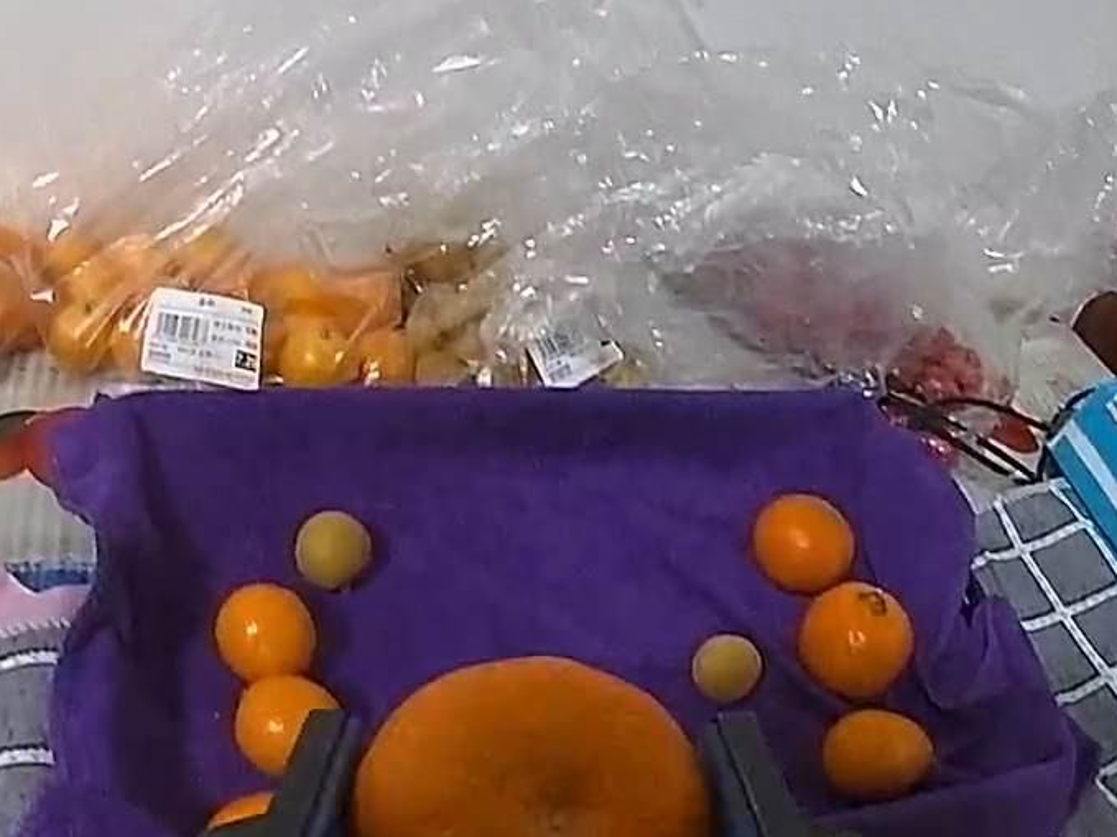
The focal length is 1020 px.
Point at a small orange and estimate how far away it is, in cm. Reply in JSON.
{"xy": [852, 643], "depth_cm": 35.2}
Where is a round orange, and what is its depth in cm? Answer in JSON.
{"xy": [532, 806], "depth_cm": 9.8}
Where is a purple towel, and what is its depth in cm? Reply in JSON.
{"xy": [532, 523], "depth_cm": 40.3}
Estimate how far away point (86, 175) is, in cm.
39.3
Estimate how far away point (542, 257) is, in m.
0.425
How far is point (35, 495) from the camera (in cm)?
36.6
